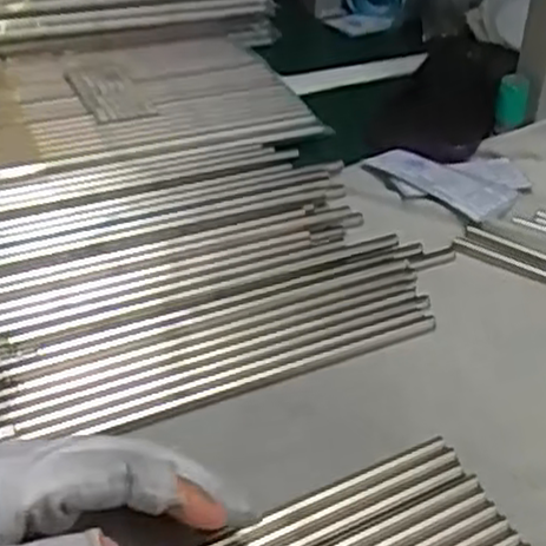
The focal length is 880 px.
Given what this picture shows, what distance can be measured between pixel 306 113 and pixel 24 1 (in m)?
0.235

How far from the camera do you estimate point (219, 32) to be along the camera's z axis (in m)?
0.776

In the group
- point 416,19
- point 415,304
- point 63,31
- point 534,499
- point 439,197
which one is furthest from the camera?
point 416,19

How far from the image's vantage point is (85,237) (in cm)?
50.7

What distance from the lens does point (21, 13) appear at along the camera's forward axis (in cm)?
69.9

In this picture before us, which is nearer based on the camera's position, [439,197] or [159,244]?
[159,244]

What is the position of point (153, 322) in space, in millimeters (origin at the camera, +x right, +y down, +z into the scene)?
(-61, 25, 466)

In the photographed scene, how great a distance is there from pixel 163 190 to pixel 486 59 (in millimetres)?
361

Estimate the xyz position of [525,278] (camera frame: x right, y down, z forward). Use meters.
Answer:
(0.149, 0.004, 0.510)

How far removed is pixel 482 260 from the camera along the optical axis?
0.526 meters

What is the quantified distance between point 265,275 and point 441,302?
10.0cm

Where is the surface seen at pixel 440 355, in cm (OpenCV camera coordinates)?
(8.8, 4.3, 45.7)

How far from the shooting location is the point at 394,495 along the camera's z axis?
1.230 ft

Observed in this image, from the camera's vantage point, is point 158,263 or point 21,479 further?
point 158,263

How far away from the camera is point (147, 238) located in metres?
0.503

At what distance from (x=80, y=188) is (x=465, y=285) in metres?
0.240

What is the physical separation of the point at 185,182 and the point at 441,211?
0.162 m

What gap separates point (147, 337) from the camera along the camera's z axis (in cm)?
45.7

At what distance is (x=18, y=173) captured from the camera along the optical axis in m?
0.561

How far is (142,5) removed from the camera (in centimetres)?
76.1

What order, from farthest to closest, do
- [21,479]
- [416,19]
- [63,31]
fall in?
[416,19], [63,31], [21,479]

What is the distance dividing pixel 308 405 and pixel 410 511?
0.081 metres
